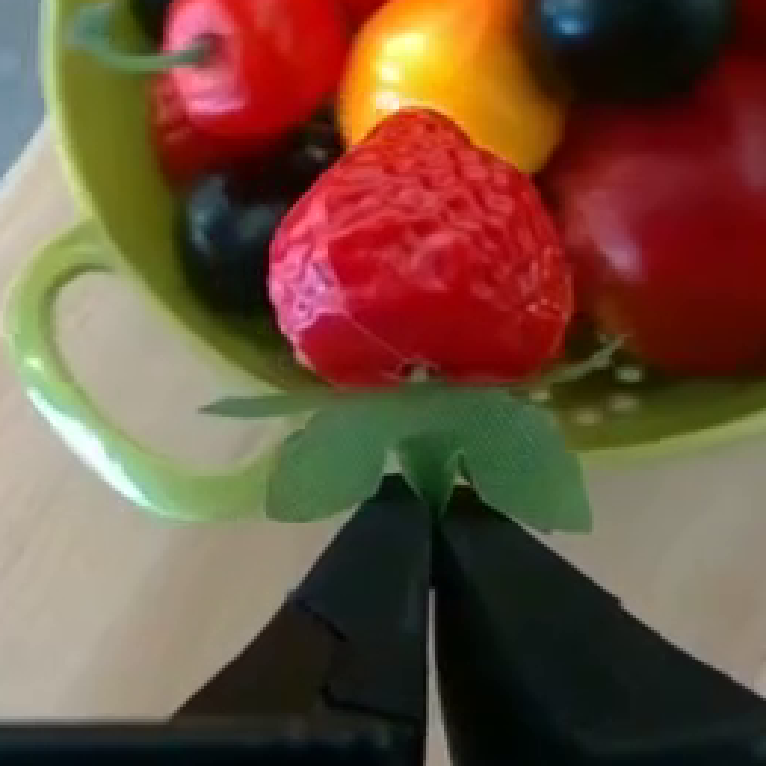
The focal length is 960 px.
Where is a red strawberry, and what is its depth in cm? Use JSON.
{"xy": [418, 258], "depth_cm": 9.4}
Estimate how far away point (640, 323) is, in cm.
12.2
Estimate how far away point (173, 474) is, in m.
0.124
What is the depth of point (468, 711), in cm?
8.3
